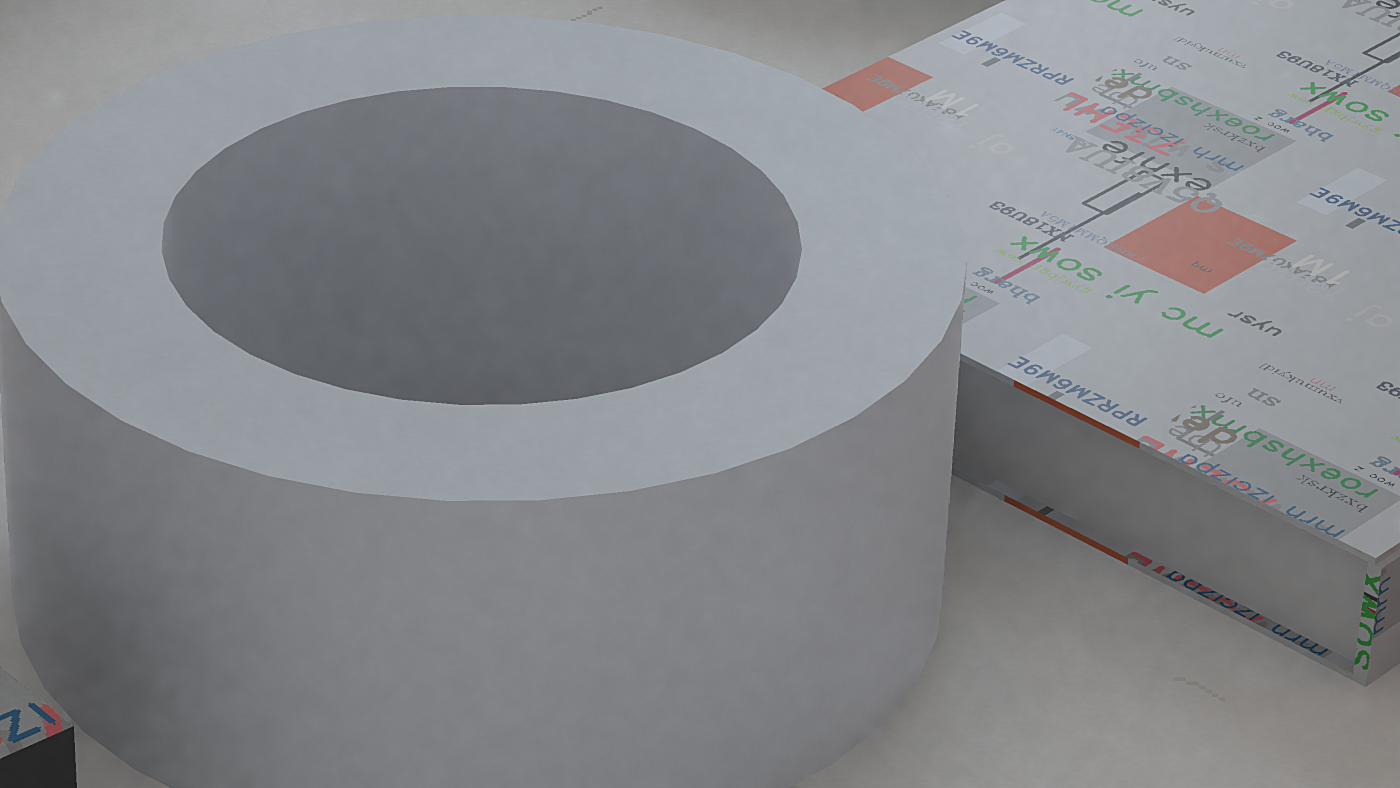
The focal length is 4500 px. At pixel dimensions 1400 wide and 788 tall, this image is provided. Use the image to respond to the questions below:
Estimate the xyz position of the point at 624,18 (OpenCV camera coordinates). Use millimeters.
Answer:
(-12, -58, 690)

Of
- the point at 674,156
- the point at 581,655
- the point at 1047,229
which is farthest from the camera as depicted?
the point at 1047,229

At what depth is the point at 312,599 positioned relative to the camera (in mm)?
496

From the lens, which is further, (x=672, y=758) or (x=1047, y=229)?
(x=1047, y=229)

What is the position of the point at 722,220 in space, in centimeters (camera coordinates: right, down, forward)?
(0.3, -2.2, 56.2)

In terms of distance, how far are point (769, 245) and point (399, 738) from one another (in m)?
0.086

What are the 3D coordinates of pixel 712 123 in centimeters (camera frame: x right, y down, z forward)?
(0.2, -3.4, 56.1)

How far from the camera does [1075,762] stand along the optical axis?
1.741ft

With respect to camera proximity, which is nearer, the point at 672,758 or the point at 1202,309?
the point at 672,758

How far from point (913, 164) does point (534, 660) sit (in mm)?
92

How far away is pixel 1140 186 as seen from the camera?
0.612 meters

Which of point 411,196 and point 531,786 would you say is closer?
point 531,786

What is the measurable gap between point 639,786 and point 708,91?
101 millimetres

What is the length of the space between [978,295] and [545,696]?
111mm

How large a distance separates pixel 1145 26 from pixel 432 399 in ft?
0.425

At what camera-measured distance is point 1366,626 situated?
1.777 ft

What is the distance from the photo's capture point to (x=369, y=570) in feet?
1.615

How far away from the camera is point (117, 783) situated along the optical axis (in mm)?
521

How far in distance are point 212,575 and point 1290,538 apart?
135mm

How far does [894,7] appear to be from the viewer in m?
0.697

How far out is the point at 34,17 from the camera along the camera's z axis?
684mm

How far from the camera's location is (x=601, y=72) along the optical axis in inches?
22.51

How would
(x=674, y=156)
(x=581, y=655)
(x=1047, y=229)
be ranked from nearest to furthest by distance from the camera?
1. (x=581, y=655)
2. (x=674, y=156)
3. (x=1047, y=229)
